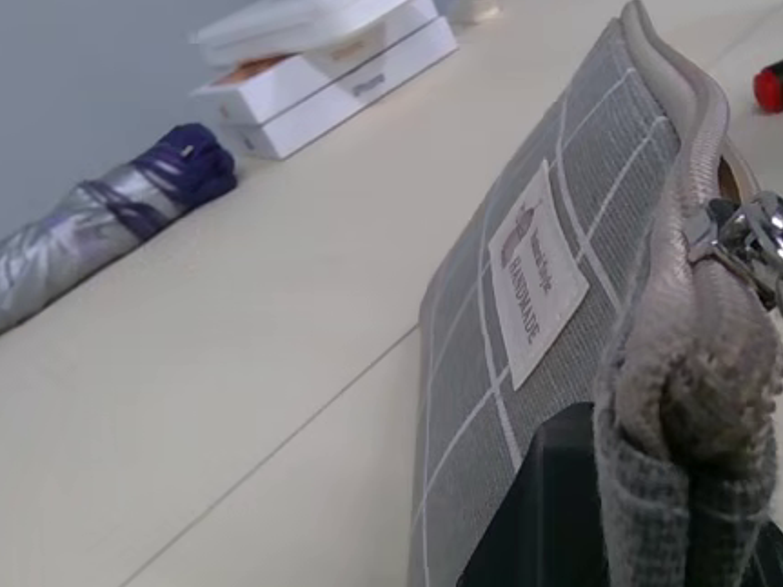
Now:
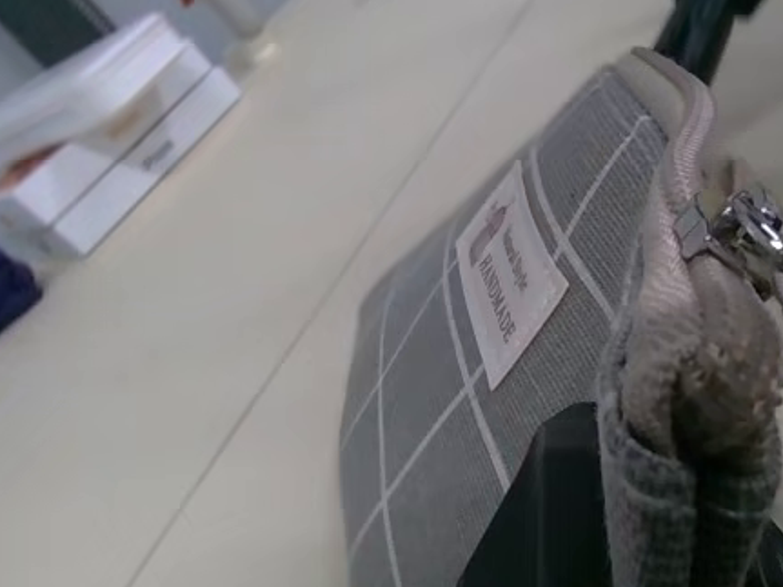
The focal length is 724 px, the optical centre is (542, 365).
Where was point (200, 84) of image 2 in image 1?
[423, 29]
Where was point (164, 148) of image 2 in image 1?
[376, 79]
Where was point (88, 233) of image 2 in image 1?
[290, 140]
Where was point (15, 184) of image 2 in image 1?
[242, 81]
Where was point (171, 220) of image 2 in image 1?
[366, 146]
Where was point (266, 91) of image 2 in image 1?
[480, 49]
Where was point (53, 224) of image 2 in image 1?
[263, 124]
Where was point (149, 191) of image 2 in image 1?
[352, 116]
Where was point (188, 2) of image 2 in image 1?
out of view
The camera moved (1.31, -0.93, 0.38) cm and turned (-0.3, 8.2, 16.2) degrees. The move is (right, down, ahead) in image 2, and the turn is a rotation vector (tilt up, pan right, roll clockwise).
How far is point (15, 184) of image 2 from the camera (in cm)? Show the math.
In image 1: (242, 81)
Lens distortion: too large to triangulate
Estimated depth ≈ 45.6 cm
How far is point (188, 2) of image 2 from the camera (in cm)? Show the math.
In image 1: out of view, so can't triangulate
Estimated depth ≈ 58.8 cm
